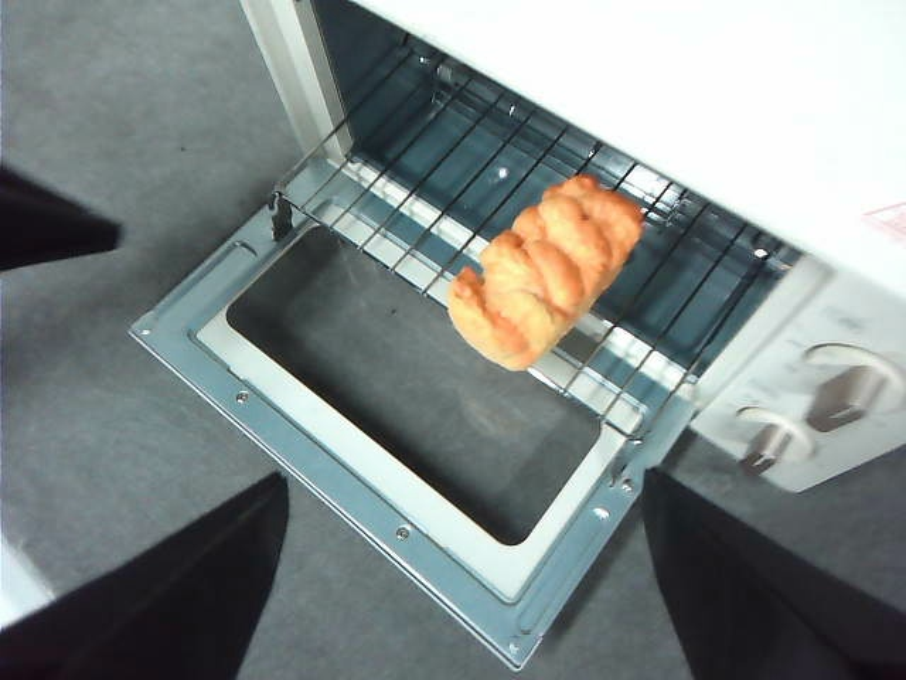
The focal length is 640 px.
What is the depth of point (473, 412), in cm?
39.8
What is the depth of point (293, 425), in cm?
35.9
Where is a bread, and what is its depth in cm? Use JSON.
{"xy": [548, 265], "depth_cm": 29.9}
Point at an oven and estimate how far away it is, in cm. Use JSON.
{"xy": [750, 322], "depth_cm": 25.6}
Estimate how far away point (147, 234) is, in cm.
46.1
